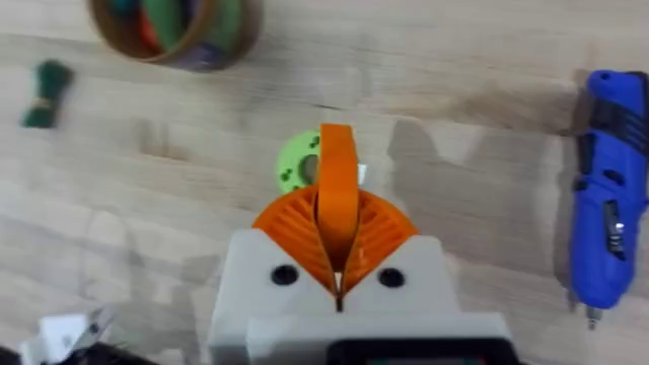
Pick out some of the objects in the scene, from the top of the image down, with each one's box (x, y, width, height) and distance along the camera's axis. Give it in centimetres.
round brown container: [88, 0, 173, 72]; 37.0 cm
dark green string bundle: [22, 60, 51, 69]; 50.2 cm
blue electric screwdriver: [570, 70, 79, 260]; 31.0 cm
green plastic disc: [276, 131, 44, 63]; 40.8 cm

